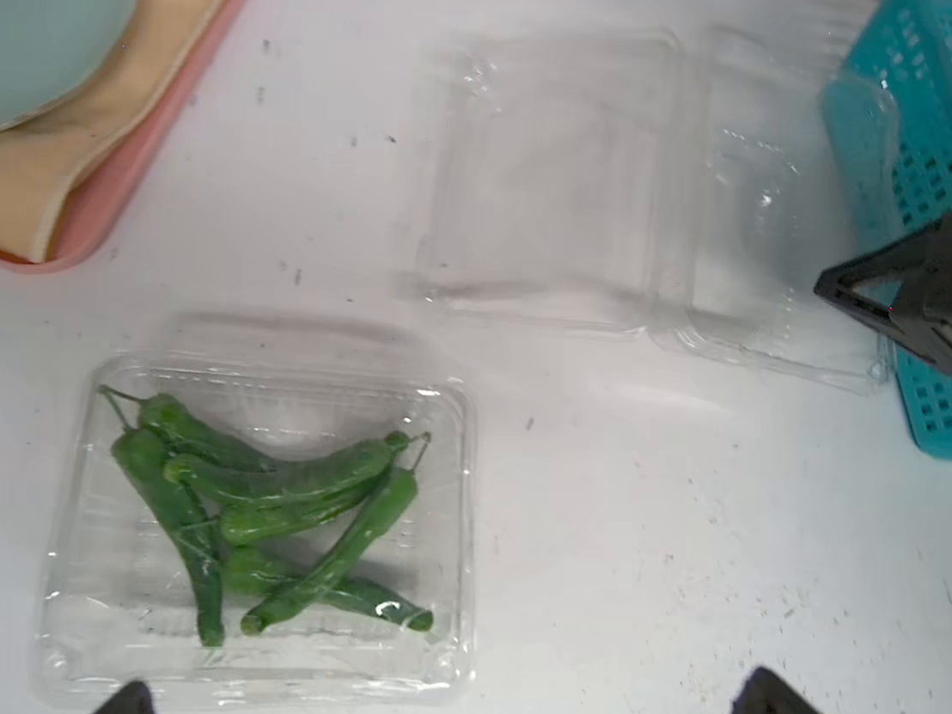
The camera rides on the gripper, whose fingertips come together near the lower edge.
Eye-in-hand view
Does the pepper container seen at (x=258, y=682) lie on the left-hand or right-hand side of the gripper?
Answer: left
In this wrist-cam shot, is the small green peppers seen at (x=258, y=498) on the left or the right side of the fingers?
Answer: left
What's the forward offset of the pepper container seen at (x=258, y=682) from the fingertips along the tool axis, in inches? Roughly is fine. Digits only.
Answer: 5
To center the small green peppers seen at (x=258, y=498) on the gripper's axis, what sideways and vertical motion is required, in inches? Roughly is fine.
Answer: left 3, down 3
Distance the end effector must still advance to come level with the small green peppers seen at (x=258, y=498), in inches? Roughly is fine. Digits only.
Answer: 6
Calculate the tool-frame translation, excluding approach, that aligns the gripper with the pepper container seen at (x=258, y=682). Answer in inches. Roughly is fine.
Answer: left 3, down 6
